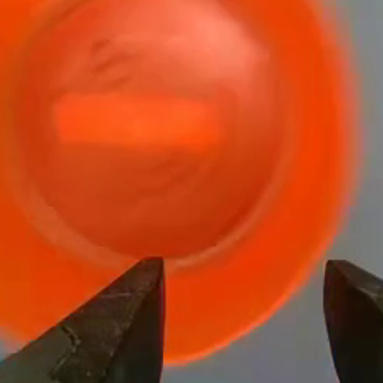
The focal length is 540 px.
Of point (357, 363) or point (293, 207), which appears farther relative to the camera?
point (293, 207)

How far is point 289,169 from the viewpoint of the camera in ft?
0.502

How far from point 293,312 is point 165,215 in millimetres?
51

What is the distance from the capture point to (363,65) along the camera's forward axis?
0.153 metres

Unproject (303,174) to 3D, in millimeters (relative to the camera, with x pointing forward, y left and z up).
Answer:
(151, -32, 5)

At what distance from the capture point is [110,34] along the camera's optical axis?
0.153 meters

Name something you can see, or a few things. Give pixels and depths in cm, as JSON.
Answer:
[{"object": "red bowl", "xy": [115, 137], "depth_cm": 15.9}]

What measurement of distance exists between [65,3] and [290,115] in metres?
0.071

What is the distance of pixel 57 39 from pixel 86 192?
4.6 cm

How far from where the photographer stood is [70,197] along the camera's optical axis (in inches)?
6.46

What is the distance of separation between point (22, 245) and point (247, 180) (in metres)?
0.069

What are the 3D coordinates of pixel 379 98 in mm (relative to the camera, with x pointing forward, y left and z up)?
(154, -54, 27)

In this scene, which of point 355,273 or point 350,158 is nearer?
point 355,273

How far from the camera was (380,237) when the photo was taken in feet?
0.528

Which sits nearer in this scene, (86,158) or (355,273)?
(355,273)

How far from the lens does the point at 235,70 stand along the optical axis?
15.1 cm

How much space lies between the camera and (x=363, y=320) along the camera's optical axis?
0.085 m

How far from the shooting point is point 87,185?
163 mm
